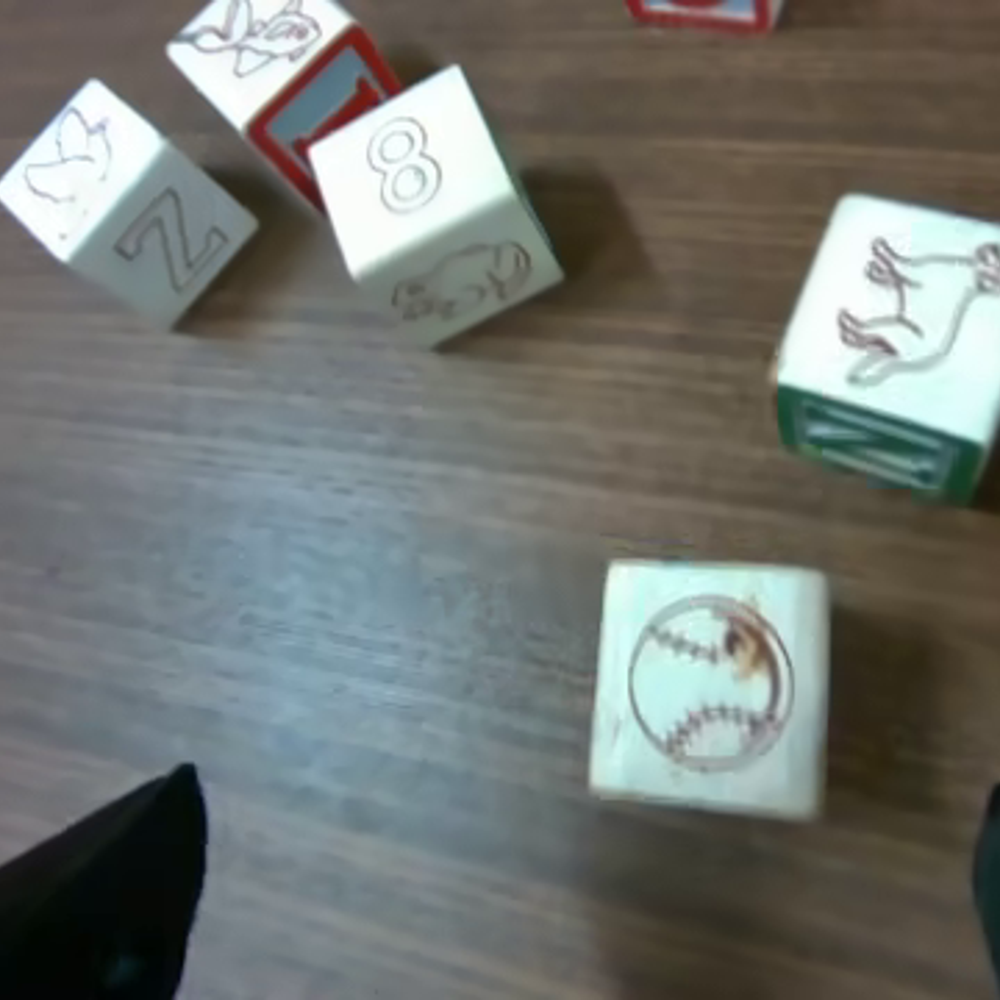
Q: If a cursor that belongs on the baseball cube at (715, 690) sat on the green-sided cube at (909, 331) instead, which way would it be off, right or left?
A: right
Q: If the arm on the image's right takes whichever of the two is further right, which does it take, the baseball cube at (715, 690) or the green-sided cube at (909, 331)?
A: the green-sided cube
Q: If you rotated this photo by 180 degrees, would the baseball cube at (715, 690) be the lower of the two, compared with the green-sided cube at (909, 331)?
A: no
